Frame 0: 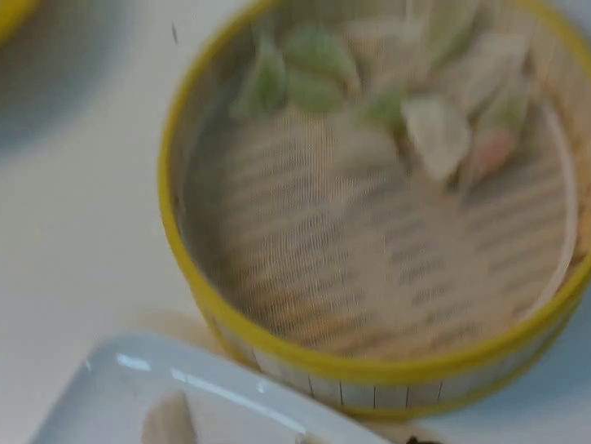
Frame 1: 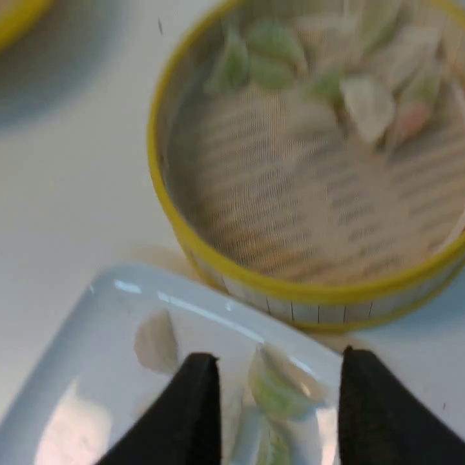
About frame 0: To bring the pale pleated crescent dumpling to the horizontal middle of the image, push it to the left.
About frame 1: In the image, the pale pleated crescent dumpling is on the right.
